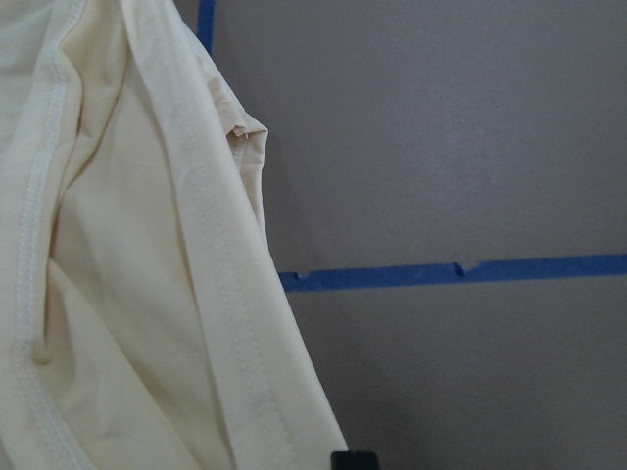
Estimate depth: the spot at (49,379). Give it in centimetres. Answer in JSON.
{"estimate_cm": 19.7}

Estimate, in the real 3D scene, the distance from the spot at (412,140) to the spot at (181,351). Give it in centimetres. Answer in JSON.
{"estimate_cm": 15.6}

What's the camera depth reading for the spot at (128,96), in centimetres? Answer in JSON.
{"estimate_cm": 24.5}

What is the depth value of the spot at (33,372), in centimetres? Answer in JSON.
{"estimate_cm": 19.6}

